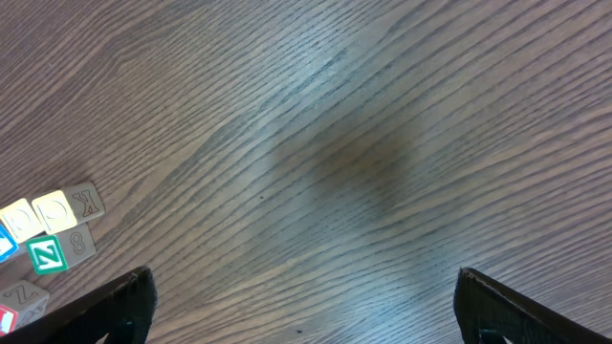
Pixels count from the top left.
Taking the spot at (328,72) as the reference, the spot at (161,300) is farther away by 5 cm.
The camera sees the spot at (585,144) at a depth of 21 cm.
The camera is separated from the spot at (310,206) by 24 cm.
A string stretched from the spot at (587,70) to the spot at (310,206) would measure 21 cm.
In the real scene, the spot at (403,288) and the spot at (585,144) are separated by 16 cm, point to point.
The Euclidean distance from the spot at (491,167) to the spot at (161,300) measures 29 cm.
